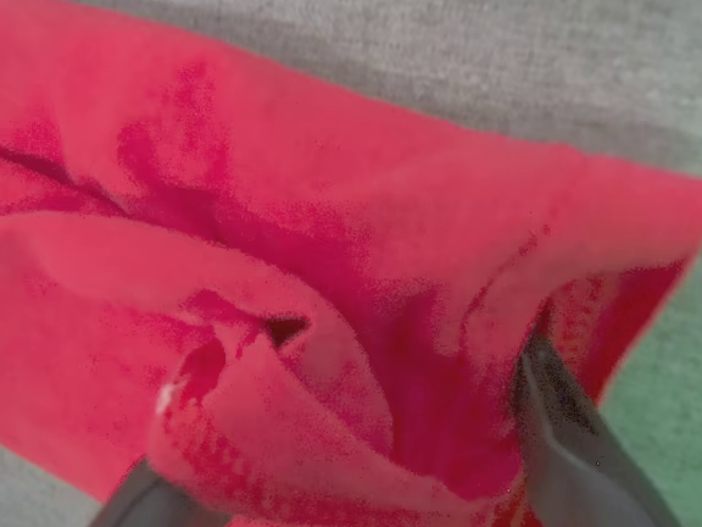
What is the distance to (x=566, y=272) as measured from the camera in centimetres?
8.8

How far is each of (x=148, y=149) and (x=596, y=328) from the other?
82 mm

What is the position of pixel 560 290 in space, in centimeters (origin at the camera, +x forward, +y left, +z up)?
(9.2, -3.2, -0.4)

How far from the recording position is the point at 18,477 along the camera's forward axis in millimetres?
170

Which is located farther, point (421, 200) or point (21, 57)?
point (21, 57)

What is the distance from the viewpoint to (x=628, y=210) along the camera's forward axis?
8.3 cm

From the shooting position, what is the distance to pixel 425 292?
0.308 ft

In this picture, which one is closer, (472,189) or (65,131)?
(472,189)

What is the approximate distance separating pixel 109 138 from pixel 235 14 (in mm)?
34

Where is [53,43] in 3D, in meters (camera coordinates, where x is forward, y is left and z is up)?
(0.114, 0.057, 0.042)

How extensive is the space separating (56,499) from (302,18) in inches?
5.56

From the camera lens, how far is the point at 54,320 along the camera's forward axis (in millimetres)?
132

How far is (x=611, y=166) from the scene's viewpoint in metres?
0.084

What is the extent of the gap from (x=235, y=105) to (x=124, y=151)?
0.075ft

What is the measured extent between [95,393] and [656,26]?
127 millimetres

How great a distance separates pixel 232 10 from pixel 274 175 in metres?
0.038

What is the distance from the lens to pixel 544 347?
0.299ft

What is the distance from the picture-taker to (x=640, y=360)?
100 mm

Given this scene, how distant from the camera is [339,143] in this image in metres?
0.098

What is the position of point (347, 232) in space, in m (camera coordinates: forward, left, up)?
(0.097, 0.000, 0.005)
